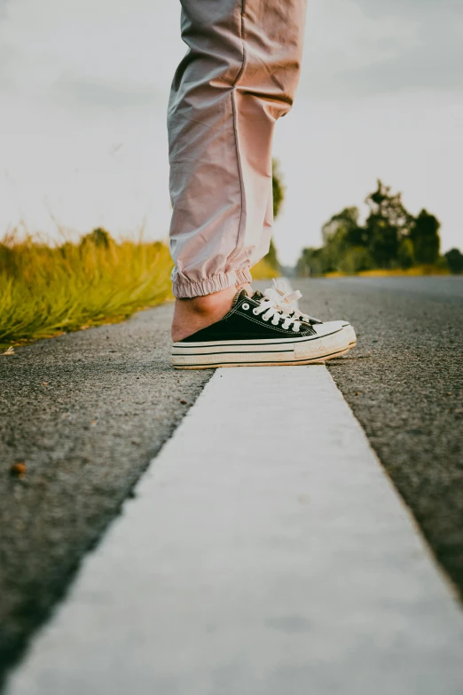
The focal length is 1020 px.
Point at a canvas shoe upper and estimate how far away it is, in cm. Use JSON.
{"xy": [257, 339], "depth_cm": 144.8}
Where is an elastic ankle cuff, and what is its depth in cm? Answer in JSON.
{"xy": [209, 284], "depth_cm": 144.7}
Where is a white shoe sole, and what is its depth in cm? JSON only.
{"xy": [259, 352], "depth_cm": 144.5}
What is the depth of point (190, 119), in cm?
143.0
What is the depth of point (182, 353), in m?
1.433
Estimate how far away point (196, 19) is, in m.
1.395
